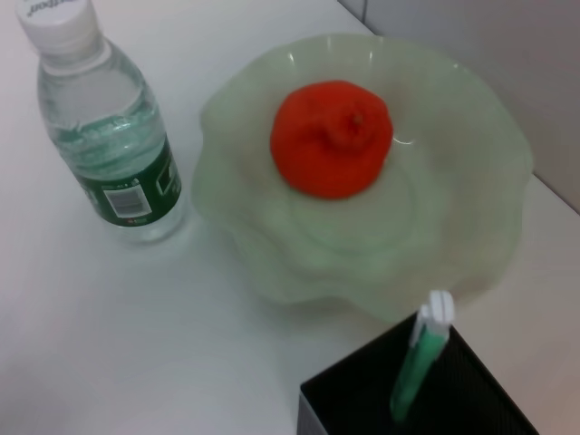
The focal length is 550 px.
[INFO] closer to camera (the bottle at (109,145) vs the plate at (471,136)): The bottle.
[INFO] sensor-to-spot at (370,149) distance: 363 mm.
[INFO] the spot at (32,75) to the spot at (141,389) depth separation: 126 mm.
